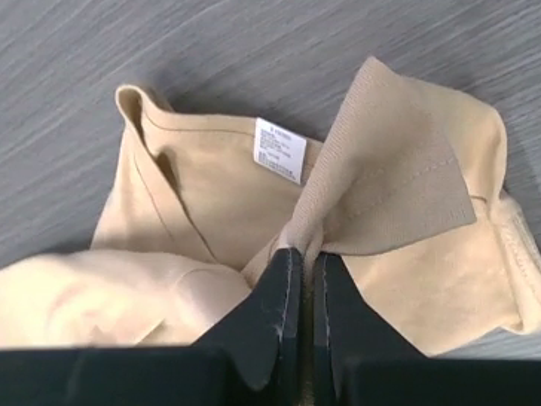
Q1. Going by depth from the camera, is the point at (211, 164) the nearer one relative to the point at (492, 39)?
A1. No

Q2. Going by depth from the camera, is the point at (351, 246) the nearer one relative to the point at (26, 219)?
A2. Yes

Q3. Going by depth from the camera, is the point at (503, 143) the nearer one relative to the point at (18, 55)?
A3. Yes

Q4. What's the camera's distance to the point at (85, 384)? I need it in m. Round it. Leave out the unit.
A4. 0.03

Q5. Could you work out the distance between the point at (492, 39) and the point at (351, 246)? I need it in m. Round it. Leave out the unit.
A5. 0.15

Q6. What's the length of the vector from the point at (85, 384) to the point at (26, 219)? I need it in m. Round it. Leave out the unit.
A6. 0.42

